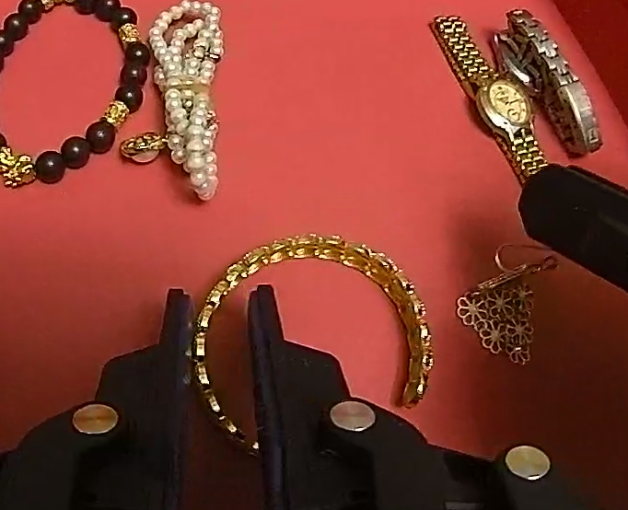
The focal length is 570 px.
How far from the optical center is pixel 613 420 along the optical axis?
0.497ft

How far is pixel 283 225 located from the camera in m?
0.151

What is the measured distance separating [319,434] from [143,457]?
0.026 metres

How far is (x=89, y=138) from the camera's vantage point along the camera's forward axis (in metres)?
0.141

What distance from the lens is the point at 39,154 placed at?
0.139 metres

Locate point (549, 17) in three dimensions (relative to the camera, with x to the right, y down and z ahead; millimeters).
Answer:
(106, -97, 217)

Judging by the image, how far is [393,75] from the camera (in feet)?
0.597

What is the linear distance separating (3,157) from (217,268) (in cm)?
6.4

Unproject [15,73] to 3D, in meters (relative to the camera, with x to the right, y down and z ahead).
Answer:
(-0.088, -0.053, 0.146)

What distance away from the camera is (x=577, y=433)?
147 mm

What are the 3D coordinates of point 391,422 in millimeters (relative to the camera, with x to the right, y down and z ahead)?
(12, 25, 83)

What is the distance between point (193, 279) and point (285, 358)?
0.157 ft

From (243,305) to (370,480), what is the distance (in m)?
0.073

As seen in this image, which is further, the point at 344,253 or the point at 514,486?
the point at 344,253

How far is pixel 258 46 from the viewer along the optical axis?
0.173 meters

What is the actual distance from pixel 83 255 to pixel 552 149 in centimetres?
15.5

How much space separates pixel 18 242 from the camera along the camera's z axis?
0.425 ft

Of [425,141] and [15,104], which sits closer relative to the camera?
[15,104]

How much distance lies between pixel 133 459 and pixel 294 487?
23 mm

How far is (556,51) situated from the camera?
18.4cm

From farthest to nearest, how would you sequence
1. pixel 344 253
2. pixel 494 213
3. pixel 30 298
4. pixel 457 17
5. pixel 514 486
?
pixel 457 17 > pixel 494 213 > pixel 344 253 > pixel 30 298 > pixel 514 486

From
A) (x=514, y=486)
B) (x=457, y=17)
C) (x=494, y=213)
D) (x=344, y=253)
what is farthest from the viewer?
(x=457, y=17)

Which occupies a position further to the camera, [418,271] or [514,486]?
[418,271]
